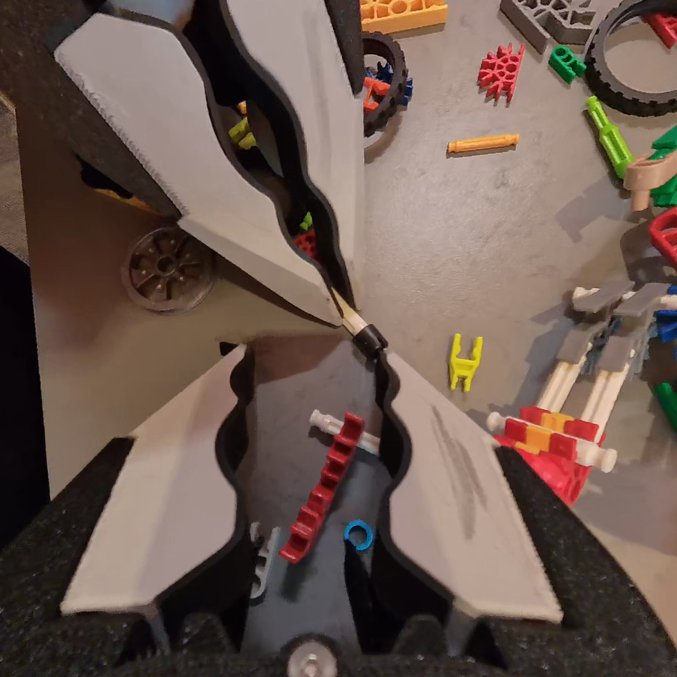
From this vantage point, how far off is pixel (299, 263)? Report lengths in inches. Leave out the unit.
5
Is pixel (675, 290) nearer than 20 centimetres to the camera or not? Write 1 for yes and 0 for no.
1
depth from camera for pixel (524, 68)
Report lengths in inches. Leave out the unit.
7
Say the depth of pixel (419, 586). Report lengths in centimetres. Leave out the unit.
6
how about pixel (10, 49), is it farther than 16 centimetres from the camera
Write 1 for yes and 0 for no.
0
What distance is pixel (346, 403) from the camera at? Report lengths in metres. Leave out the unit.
0.15
